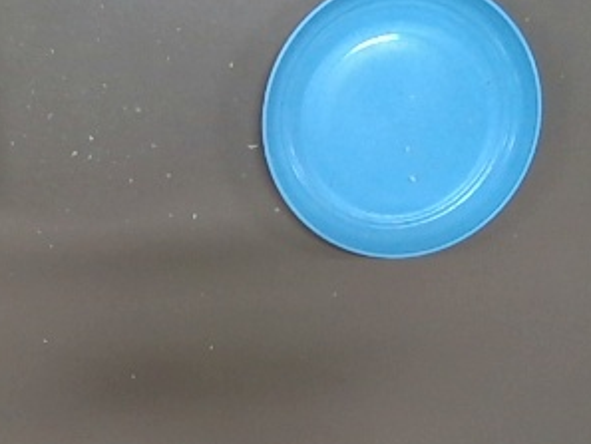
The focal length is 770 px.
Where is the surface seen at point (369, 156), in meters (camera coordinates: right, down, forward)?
(0.053, -0.047, 0.583)

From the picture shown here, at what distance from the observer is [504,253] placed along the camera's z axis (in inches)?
24.31

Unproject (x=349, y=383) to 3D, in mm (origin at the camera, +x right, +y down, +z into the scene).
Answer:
(43, 132, 628)

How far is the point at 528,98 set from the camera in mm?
574

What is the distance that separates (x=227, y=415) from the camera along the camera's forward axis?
62.4cm

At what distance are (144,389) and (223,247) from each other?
13.5 centimetres

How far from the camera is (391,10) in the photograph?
0.559 metres

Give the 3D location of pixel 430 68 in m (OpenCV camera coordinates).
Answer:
(0.095, -0.108, 0.574)

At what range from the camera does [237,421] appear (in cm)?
62.6

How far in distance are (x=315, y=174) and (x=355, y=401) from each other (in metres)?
0.193

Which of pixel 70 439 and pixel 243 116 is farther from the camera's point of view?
pixel 70 439

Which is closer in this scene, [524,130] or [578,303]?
[524,130]

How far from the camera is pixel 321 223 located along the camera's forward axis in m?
0.579

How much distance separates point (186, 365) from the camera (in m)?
0.612

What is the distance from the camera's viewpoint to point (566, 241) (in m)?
0.620

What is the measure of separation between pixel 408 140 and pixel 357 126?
4.0 centimetres

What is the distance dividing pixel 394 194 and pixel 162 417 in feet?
0.849

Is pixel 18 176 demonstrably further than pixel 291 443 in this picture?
No

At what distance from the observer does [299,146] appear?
1.876 ft

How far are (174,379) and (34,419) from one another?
0.398 feet

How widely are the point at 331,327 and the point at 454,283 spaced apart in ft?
0.336
